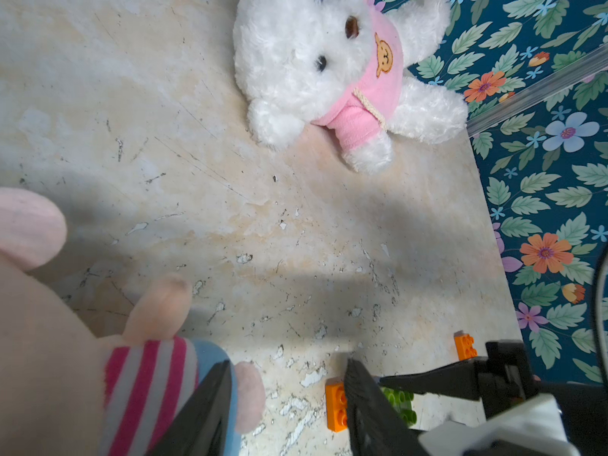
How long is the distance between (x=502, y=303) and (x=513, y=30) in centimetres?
54.9

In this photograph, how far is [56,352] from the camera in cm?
8.1

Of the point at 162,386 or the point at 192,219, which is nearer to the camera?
the point at 162,386

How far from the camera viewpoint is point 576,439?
0.14m

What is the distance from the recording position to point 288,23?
20.2 centimetres

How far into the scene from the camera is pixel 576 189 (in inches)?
24.40

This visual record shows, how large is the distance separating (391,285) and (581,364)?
575mm

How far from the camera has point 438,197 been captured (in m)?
0.50

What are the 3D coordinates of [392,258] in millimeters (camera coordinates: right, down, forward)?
(118, 39, 349)

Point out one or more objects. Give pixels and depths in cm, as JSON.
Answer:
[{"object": "striped pink pig plush", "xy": [148, 379], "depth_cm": 10.0}]

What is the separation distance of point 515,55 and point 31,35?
0.86m

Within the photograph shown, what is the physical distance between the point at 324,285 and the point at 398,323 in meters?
0.13

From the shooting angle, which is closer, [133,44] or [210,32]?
[133,44]

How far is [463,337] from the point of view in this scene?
15.48 inches

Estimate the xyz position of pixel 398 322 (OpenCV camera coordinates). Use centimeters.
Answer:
(11.6, 11.0, 32.1)

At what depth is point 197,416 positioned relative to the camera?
6.1 cm

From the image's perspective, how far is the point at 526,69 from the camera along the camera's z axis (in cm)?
66.0
